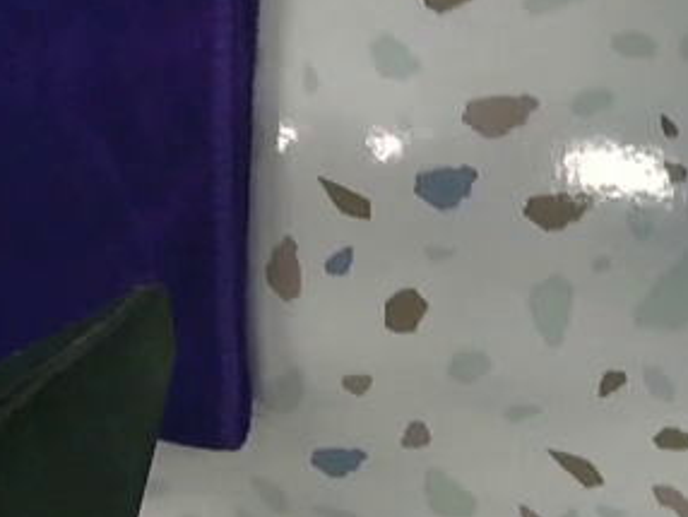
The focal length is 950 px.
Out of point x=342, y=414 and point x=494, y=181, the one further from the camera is point x=342, y=414.
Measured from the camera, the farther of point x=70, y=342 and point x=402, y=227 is point x=402, y=227.
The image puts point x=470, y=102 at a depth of 25 cm.
